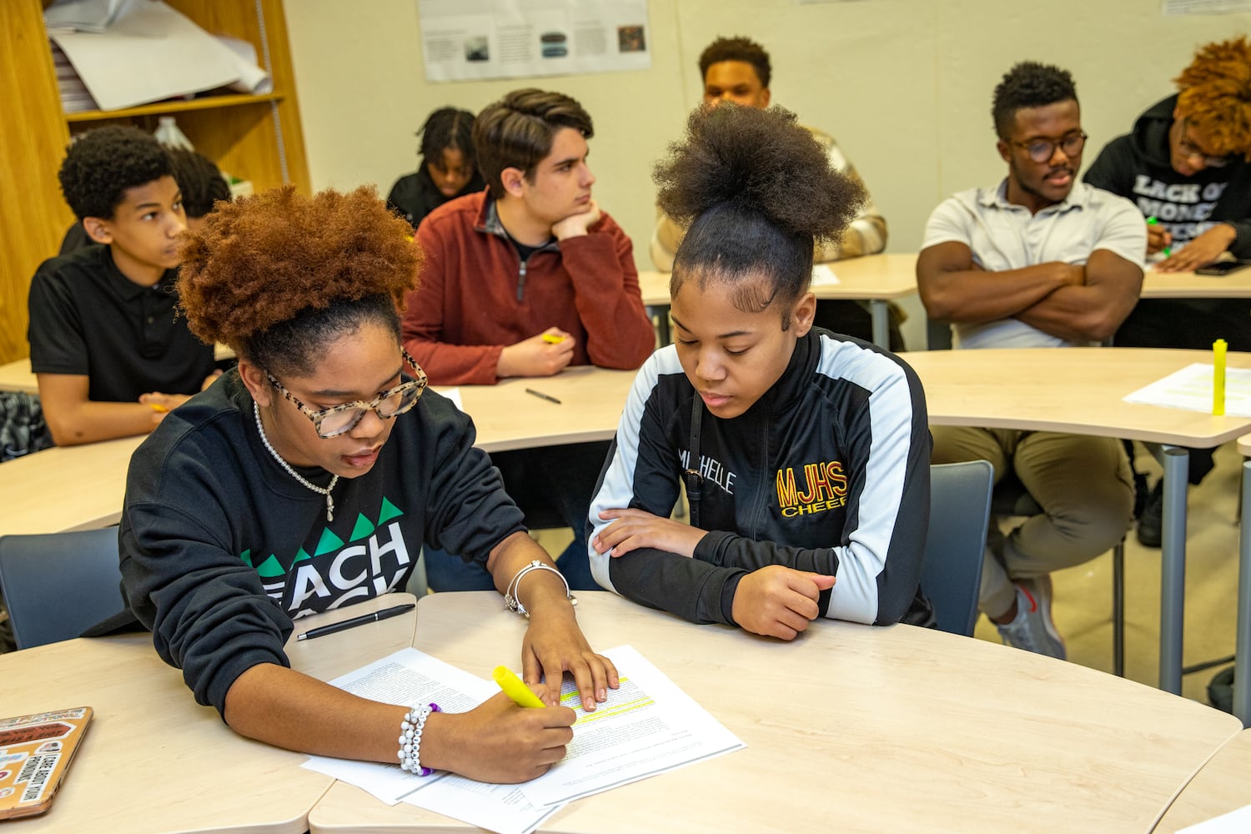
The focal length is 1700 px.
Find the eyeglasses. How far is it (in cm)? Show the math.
Position in the image: (359, 408)
Endpoints: (304, 415), (424, 389)
Apparent span = sqrt((424 - 304)^2 + (415 - 389)^2) = 123 px
Actual span: about 13.0 cm
Depth = focal length * actual span / apparent span = 1700 * 13.0 / 123 = 179.7 cm
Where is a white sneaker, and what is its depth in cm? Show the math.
Position in the image: (1033, 620)
Endpoints: (1027, 579), (1038, 653)
Apparent span = sqrt((1038 - 1027)^2 + (653 - 579)^2) = 75 px
Actual span: about 11.8 cm
Depth = focal length * actual span / apparent span = 1700 * 11.8 / 75 = 267.5 cm
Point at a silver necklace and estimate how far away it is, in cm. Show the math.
Position in the image: (295, 473)
Endpoints: (252, 403), (333, 519)
Apparent span = sqrt((333 - 252)^2 + (519 - 403)^2) = 141 px
Actual span: about 16.1 cm
Depth = focal length * actual span / apparent span = 1700 * 16.1 / 141 = 194.1 cm
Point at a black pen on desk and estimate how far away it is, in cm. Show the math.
Position in the image: (357, 621)
Endpoints: (295, 638), (415, 605)
Apparent span = sqrt((415 - 295)^2 + (638 - 605)^2) = 124 px
Actual span: about 14.2 cm
Depth = focal length * actual span / apparent span = 1700 * 14.2 / 124 = 194.7 cm
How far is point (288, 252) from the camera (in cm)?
175.6
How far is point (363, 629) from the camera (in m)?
1.915
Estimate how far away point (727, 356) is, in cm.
188.4
